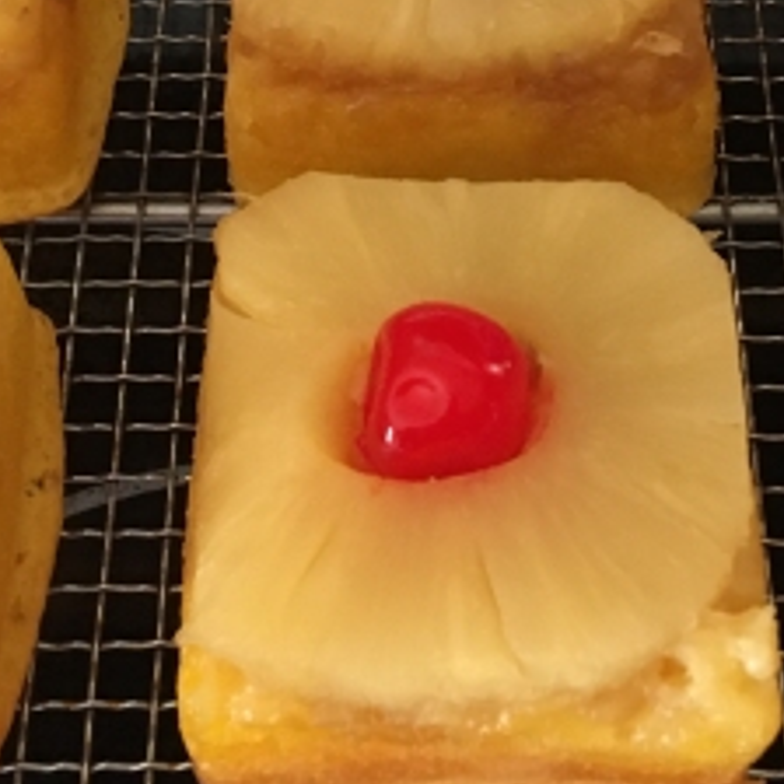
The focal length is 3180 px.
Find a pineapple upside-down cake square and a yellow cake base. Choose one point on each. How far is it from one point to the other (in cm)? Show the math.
Pineapple upside-down cake square: pixel (474, 505), depth ≈ 38.3 cm
Yellow cake base: pixel (509, 743), depth ≈ 38.7 cm
Gap across the image ≈ 3.0 cm
Depth gap = 38.7 − 38.3 = 0.4 cm
Straight-line distance = √(gap across the image² + depth gap²) = √(3.0² + 0.4²) = 3.0 cm
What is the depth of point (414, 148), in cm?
44.7
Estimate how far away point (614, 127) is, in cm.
44.6
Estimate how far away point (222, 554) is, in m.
0.385
